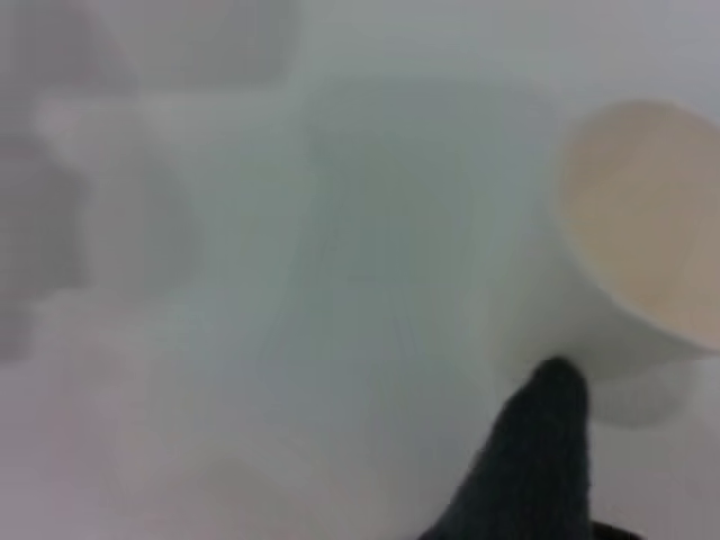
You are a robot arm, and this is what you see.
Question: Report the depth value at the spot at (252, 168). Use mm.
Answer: 249 millimeters

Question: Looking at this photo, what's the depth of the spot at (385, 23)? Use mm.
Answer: 288 millimeters

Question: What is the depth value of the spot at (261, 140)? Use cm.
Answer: 25.4 centimeters

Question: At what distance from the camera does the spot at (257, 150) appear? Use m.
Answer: 0.252 meters

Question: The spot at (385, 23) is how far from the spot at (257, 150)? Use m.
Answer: 0.085 meters

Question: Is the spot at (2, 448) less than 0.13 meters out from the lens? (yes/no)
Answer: no

